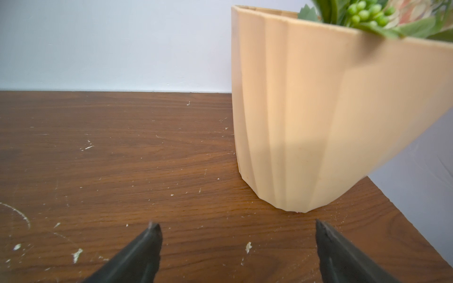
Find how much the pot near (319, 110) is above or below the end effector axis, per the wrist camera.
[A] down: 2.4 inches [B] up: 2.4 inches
B
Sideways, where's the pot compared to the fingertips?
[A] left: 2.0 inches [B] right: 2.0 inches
B
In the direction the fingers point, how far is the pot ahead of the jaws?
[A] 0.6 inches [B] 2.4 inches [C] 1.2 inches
C
